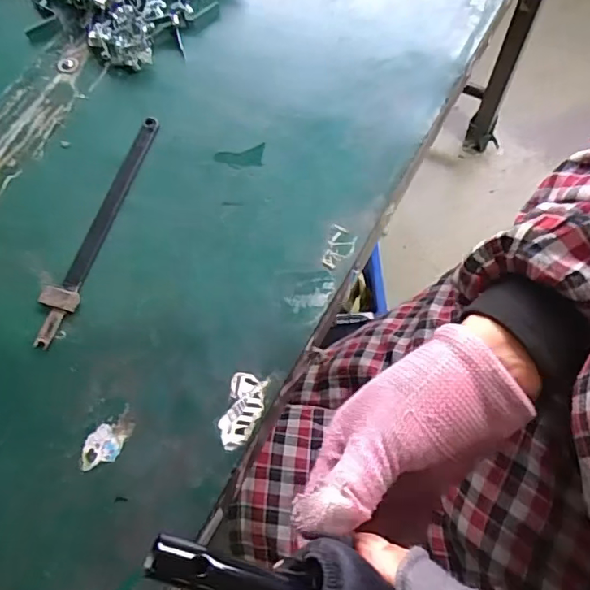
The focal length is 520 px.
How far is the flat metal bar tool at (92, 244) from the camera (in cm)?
34.4
